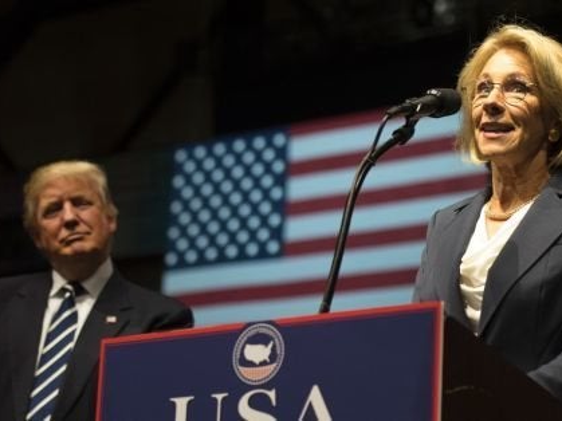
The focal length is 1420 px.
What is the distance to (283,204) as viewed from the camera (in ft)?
16.9

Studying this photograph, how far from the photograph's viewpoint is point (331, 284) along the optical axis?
7.42ft

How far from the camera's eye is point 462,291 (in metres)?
2.47

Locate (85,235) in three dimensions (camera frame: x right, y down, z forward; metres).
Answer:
(-0.51, 0.06, 3.71)

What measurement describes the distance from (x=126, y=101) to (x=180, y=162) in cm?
108

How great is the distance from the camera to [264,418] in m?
1.95

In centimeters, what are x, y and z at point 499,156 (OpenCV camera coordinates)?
(39, -10, 254)

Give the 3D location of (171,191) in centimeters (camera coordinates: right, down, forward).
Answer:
(-44, -8, 569)

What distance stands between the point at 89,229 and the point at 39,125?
11.0 feet

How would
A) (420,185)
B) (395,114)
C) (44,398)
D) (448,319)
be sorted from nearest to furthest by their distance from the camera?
(448,319) → (395,114) → (44,398) → (420,185)

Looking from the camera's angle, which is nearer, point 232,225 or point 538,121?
point 538,121

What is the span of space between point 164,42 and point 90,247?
117 inches

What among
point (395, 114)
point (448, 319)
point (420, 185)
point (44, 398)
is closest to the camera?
point (448, 319)

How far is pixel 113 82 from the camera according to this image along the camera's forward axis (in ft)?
22.0

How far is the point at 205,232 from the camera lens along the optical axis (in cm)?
540

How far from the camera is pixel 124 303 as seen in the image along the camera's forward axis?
356cm

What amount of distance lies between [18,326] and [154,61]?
3199mm

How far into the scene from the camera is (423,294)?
8.39 ft

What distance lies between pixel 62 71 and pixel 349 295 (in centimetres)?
268

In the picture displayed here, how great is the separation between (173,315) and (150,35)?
3259 mm

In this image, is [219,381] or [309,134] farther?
[309,134]

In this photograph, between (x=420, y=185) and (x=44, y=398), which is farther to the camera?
(x=420, y=185)

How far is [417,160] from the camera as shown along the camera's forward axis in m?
4.70
